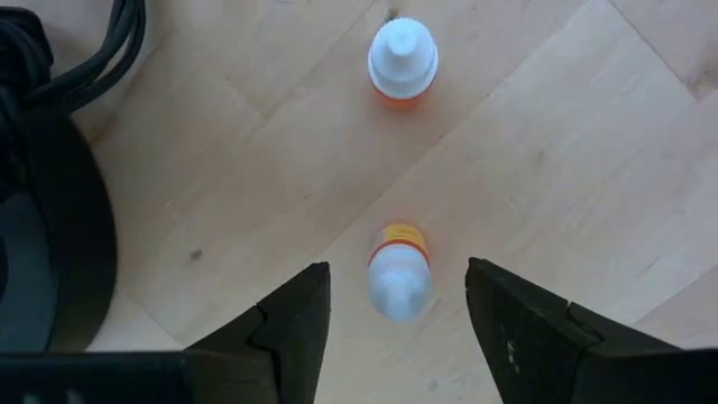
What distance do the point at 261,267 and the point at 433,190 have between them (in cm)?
7.2

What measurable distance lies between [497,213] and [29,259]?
0.157 m

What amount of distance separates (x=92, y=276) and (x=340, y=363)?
0.100 meters

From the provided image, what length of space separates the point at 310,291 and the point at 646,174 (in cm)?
11.6

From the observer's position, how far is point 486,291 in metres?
0.090

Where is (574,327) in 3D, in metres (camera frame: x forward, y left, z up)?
(0.064, -0.038, -0.021)

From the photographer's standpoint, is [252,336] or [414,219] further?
[414,219]

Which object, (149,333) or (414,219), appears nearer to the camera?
(414,219)

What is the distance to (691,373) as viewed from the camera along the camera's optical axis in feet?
0.133

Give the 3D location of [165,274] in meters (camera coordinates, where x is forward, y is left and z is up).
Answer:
(0.146, 0.080, -0.028)

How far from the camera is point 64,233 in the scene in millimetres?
121

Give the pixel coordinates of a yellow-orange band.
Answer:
(402, 235)

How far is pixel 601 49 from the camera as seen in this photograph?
113mm

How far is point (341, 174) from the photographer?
13.1 cm

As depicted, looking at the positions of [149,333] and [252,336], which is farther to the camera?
[149,333]

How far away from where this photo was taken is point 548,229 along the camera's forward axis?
126 millimetres

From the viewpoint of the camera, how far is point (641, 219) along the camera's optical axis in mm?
122

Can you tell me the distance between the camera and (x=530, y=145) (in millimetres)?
121
